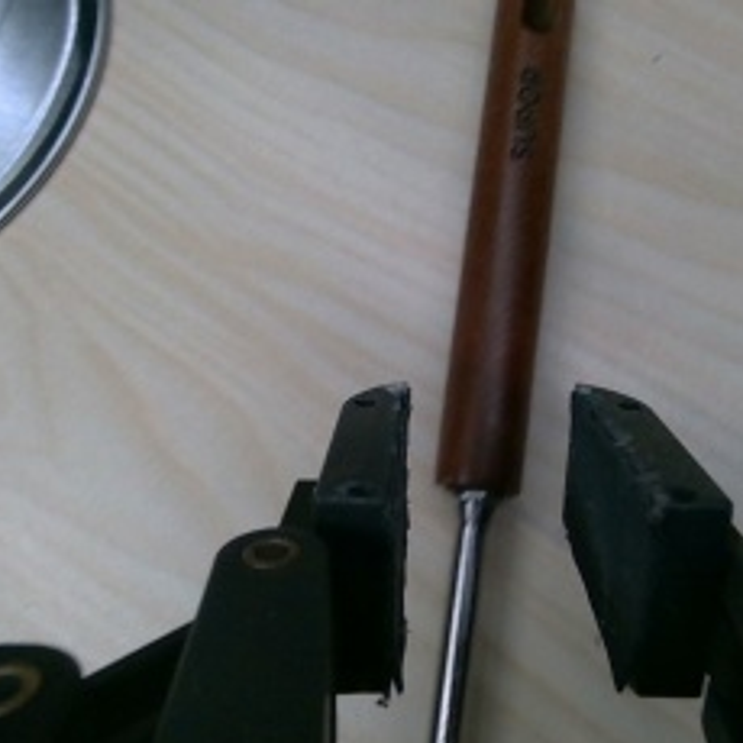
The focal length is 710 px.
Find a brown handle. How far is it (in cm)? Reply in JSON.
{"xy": [528, 75], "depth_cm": 15.3}
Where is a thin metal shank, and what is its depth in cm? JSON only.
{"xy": [473, 502], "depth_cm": 14.1}
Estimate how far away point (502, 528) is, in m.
0.145
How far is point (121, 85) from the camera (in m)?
0.174
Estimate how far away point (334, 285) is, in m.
0.159
